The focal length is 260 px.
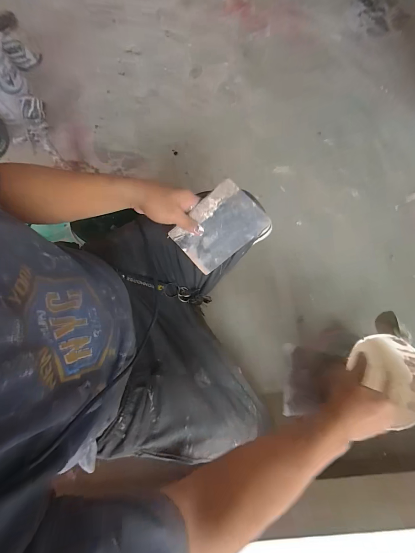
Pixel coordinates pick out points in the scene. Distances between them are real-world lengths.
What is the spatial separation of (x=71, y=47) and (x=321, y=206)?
118.4 cm

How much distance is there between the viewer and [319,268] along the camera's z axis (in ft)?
2.589

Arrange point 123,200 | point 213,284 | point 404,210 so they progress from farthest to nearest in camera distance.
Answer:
point 404,210, point 213,284, point 123,200

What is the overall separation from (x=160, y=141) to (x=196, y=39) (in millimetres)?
429

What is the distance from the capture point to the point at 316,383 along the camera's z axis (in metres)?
0.451

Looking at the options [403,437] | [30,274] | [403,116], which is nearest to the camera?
[30,274]

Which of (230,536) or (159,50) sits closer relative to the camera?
(230,536)

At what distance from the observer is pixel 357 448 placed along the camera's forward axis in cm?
66.9

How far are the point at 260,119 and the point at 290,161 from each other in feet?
0.598

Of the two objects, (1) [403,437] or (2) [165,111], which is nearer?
(1) [403,437]

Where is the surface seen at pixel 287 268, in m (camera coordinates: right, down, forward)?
(0.238, -0.028, 0.797)

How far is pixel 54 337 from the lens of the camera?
28.1 cm

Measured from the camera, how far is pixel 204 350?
0.512m

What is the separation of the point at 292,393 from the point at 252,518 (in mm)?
194

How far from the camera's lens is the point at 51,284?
0.307m

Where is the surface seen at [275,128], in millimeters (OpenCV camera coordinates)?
(221, -486, 846)

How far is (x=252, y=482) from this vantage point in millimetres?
316

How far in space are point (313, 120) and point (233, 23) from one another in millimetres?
489

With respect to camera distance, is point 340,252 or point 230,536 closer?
point 230,536

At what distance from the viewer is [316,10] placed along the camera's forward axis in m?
0.881

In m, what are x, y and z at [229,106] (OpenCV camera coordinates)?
(0.072, -0.557, 0.842)

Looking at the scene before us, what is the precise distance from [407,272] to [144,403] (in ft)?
2.536

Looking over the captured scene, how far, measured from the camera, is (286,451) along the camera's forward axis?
33.9cm
